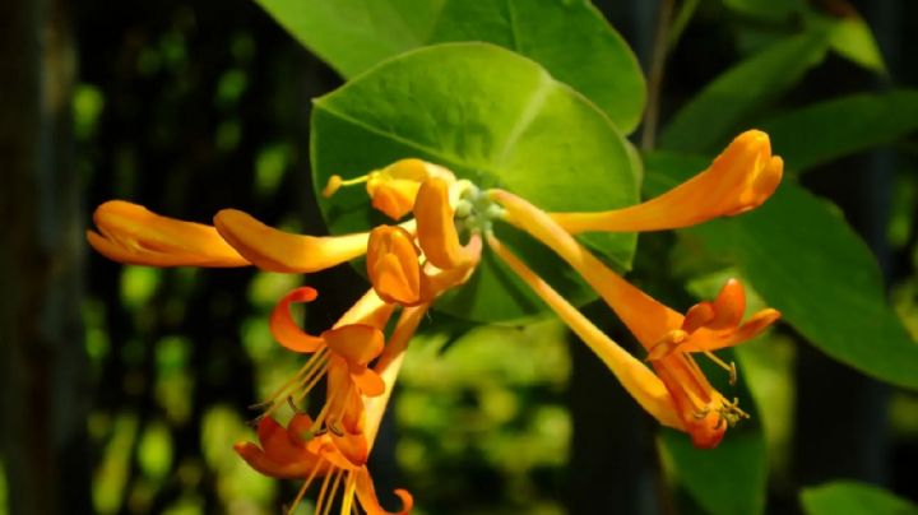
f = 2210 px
> check: width of the large green leaf at [482, 148] < 6 cm?
Yes
> bigger one? the flower cluster vs the slender flower tube at [658, 325]
The flower cluster
> how far away is the flower cluster at [440, 269] from the large green leaf at [482, 148]
Roughly is fine.
3 cm
> What depth would a depth sensor at the camera report for the slender flower tube at [658, 325]? Roughly is fine.
26 cm
